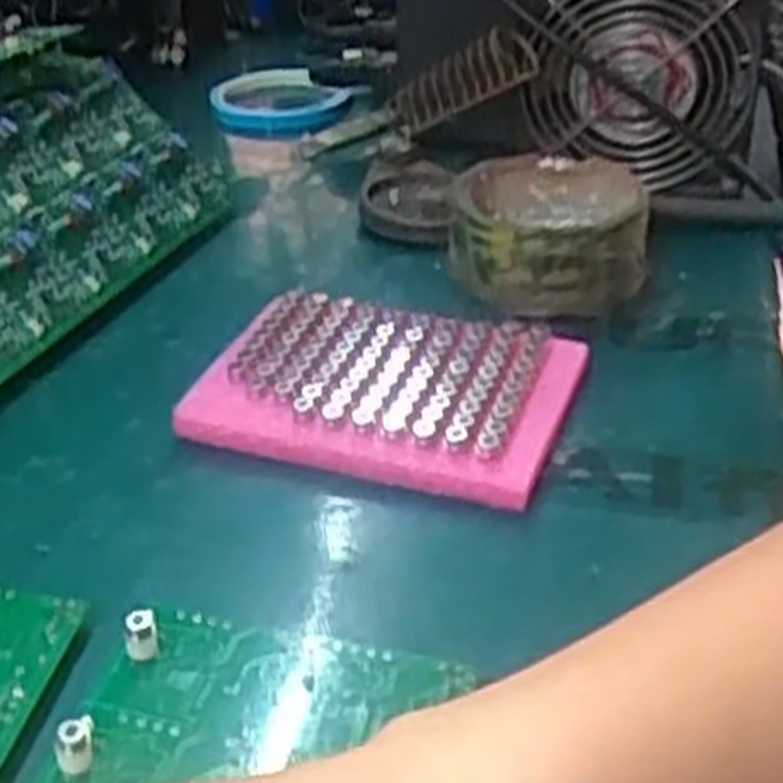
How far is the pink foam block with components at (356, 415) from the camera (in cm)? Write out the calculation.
Endpoints: (213, 359), (561, 431)
Physical size ≈ 14.4 cm
Apparent size = √((561 − 213)² + (431 − 359)²) = 355 px
Focal length ≈ 1270 px
Depth = focal length × physical size / apparent size = 1270 × 14.4 / 355 = 51.5 cm
